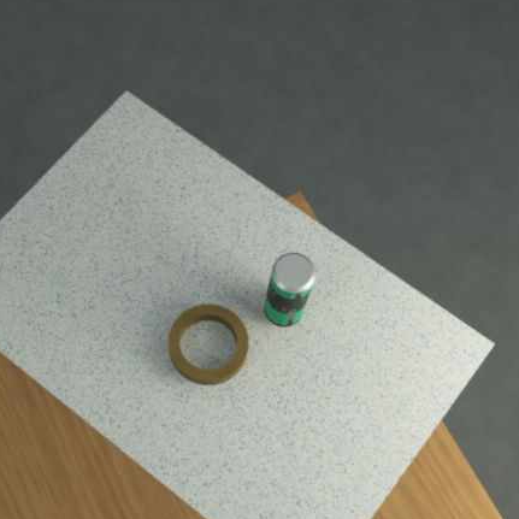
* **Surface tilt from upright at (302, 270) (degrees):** 90°
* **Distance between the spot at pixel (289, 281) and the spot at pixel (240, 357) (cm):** 13.7 cm
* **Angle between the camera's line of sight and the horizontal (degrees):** 66°
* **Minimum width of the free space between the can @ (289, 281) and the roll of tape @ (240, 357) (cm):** 3.6 cm
